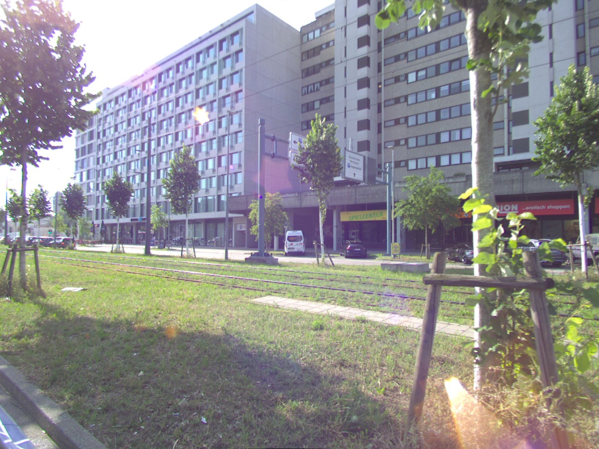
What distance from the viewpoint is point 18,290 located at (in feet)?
25.9

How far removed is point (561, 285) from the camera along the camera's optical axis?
11.0m

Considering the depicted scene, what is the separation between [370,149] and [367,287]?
4224cm

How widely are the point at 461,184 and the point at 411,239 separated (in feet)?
36.7

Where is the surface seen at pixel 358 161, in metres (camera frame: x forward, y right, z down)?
(26.40, 4.14, -4.33)

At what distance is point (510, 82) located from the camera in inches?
86.4

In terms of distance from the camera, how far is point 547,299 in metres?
8.37

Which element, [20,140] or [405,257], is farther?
[405,257]

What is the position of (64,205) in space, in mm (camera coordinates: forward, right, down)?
(35466, -22817, -1757)

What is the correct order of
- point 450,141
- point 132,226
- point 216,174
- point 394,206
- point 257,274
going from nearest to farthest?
point 257,274 → point 394,206 → point 450,141 → point 216,174 → point 132,226

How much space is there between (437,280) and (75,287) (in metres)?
10.5

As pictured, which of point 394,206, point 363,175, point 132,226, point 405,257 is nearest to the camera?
point 363,175

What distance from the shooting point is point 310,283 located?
1093cm

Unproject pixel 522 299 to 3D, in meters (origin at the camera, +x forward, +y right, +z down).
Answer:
(8.39, 4.90, 1.61)

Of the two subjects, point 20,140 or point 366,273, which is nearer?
point 20,140

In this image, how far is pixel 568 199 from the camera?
1113 inches

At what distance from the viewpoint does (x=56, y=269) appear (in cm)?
1470

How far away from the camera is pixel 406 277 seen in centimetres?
1282

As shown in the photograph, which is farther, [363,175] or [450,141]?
[450,141]

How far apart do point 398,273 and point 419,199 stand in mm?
17772

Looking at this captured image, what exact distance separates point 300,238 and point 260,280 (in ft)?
76.0

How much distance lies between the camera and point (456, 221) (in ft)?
91.7

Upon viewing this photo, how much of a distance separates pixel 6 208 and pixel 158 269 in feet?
152
